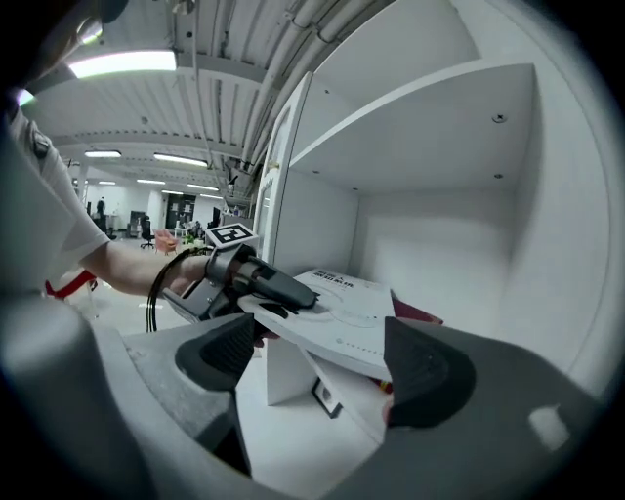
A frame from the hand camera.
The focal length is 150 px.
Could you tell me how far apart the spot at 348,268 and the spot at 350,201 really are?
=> about 0.208 m
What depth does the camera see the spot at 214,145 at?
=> about 2.294 m
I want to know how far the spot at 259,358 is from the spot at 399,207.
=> about 0.901 m
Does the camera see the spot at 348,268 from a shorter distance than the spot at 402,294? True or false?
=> false
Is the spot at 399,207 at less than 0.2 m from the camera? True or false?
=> false
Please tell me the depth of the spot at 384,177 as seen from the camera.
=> about 0.277 m
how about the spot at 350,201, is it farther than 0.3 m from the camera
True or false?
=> true
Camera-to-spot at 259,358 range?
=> about 0.637 m
